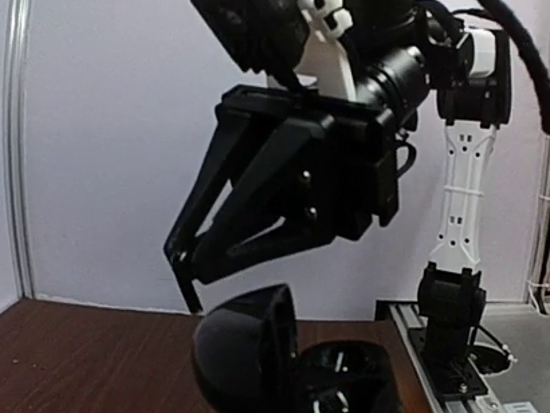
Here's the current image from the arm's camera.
Of the point at <322, 89> and the point at <110, 71>, the camera is farther from the point at <110, 71>.
Of the point at <192, 262> and the point at <424, 26>, the camera is farther from the point at <424, 26>.
Of the point at <121, 247> and the point at <389, 341>, the camera is farther from the point at <121, 247>.
The z-distance from the camera to the point at <357, 322> is 74.8 cm.
The point at <357, 322> lies at a distance from the point at <424, 26> of about 57.3 cm.
